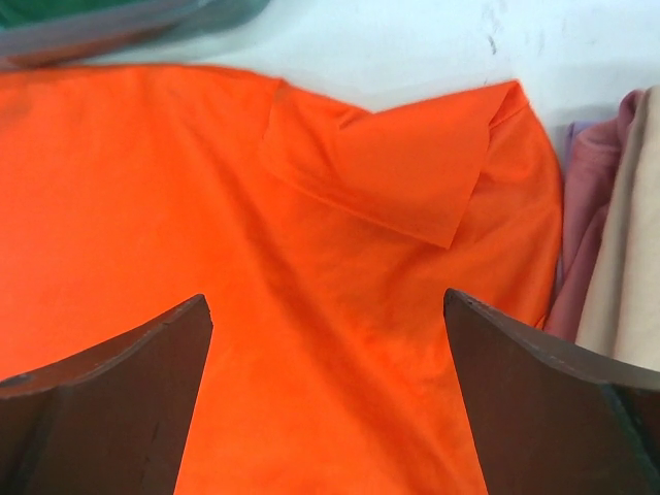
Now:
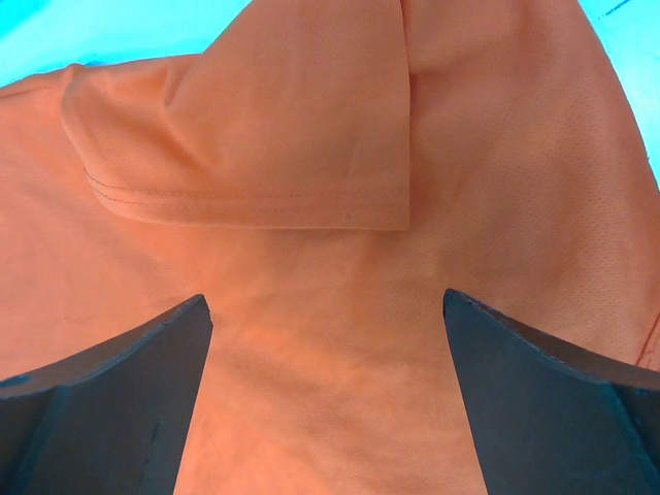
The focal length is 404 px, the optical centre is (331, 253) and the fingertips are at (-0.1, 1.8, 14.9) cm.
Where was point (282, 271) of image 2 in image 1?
[350, 252]
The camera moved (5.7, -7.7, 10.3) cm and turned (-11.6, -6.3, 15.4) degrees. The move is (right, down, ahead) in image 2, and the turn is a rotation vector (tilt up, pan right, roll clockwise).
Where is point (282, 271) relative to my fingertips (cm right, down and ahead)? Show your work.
Same point in image 1: (350, 252)
Lens distortion: small
With the camera's turn undone = (350, 252) rotated by (11.6, 6.3, -15.4) degrees = (383, 158)
Shift in y = 158 - 271 = -113 px
Pixels from centre = 158 - 253 = -95 px
Depth = (focal length · move down - pixels from centre · move ahead) / shift = (404 · (-7.7) - (-95) · 10.3) / (-113) = (-3110.8 - (-978.5)) / (-113) = -2132.3 / (-113) = 18.9 cm
Right of the camera = (x - centre x) · depth / focal length = (282 - 331) · 18.9 / 404 = -2.3 cm
Down from the camera = (y - centre y) · depth / focal length = (271 - 253) · 18.9 / 404 = 0.8 cm
Offset = (right, down, depth) - fingertips = (-2.3, 0.8, 18.9) - (-0.1, 1.8, 14.9) = (-2.2, -1.0, 4.0) cm
Between the fingers? no
